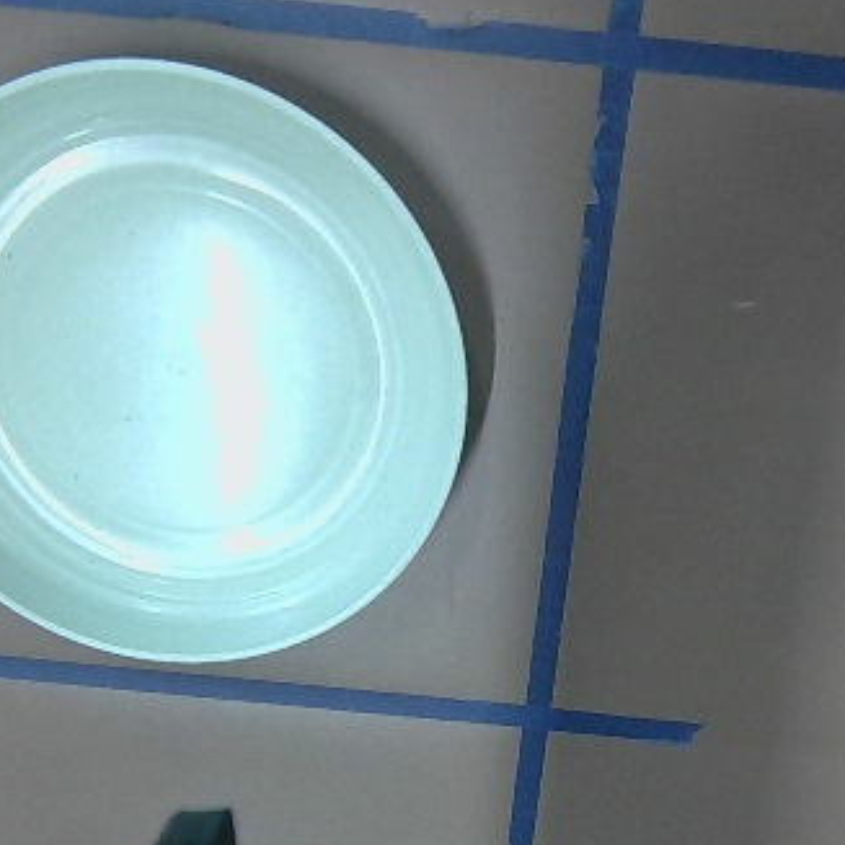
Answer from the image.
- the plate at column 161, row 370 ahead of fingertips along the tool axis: 0.254 metres
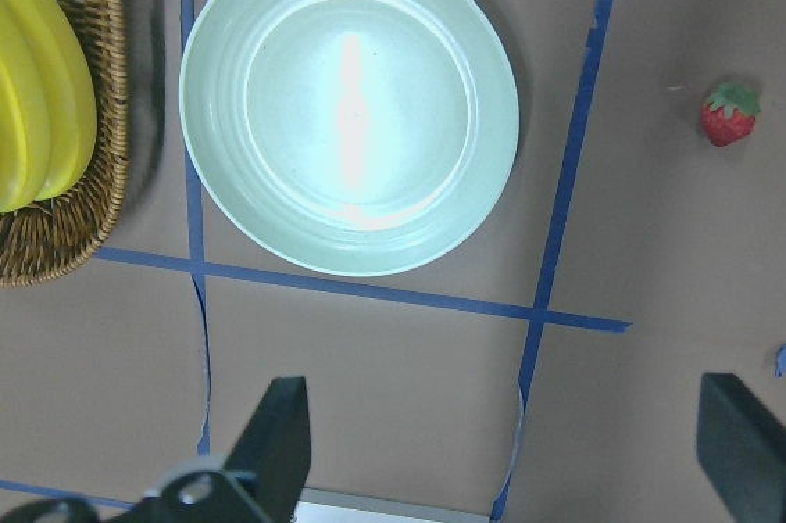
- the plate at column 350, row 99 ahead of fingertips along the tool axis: 0.243 metres
